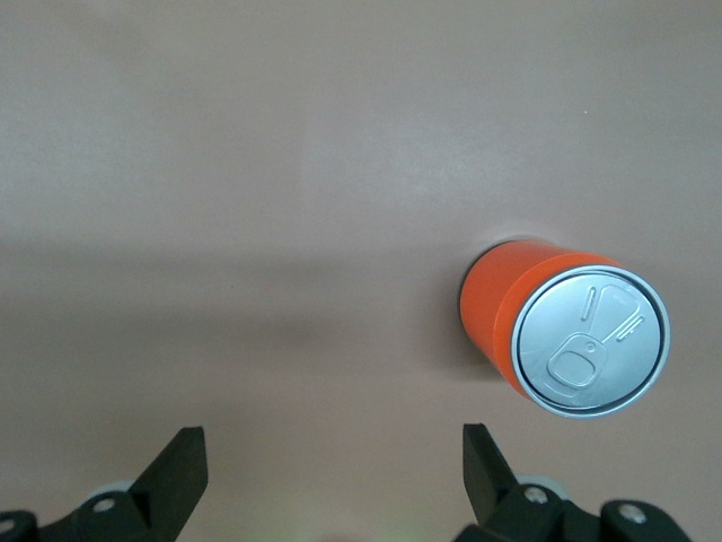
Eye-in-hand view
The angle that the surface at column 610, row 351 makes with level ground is 1 deg.
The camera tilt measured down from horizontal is 81 deg.
